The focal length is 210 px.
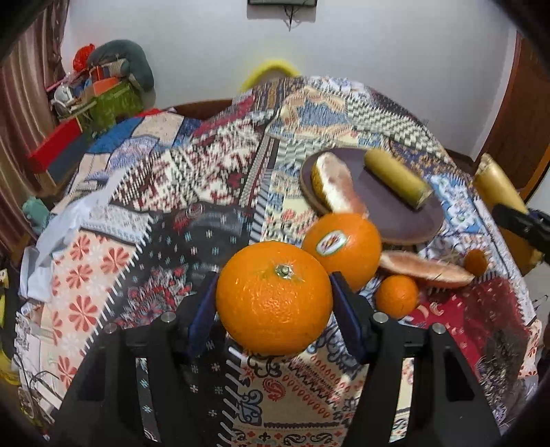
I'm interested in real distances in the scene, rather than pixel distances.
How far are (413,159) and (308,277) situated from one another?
353mm

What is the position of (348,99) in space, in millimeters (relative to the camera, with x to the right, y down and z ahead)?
(193, -324, 470)

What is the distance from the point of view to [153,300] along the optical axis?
149mm

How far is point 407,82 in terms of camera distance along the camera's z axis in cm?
108.0

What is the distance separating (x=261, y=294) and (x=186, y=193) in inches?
7.56

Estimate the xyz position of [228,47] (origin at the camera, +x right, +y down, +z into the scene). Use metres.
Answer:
(-0.296, -1.100, 0.976)

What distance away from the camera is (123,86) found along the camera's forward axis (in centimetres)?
91.1

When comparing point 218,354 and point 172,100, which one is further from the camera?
point 172,100

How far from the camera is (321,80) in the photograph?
48.1 centimetres

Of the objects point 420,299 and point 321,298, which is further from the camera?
point 420,299

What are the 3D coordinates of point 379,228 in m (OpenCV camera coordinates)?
(0.108, 0.007, 0.201)

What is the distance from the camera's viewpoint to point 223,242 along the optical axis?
183mm

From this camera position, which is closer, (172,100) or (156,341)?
(156,341)

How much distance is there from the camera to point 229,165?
250mm

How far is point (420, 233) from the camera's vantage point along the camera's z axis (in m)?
0.189

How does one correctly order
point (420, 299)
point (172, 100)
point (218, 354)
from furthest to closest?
point (172, 100)
point (420, 299)
point (218, 354)

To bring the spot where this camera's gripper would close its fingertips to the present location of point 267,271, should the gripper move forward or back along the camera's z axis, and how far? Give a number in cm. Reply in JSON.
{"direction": "back", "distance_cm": 3.5}

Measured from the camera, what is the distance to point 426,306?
0.146 meters

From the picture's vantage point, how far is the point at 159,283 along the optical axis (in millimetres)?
160

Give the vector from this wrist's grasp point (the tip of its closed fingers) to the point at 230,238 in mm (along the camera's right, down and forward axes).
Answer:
(-40, -20, 57)

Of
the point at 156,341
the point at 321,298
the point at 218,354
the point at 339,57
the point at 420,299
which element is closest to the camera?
the point at 156,341

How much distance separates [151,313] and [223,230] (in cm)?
10.0

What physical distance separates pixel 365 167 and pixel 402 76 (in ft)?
4.804

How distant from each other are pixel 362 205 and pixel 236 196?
5.44 inches

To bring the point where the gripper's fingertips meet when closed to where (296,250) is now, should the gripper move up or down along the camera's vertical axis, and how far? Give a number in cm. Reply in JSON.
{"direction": "up", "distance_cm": 2.0}

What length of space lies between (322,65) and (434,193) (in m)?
1.305

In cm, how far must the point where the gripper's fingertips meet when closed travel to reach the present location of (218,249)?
6.8
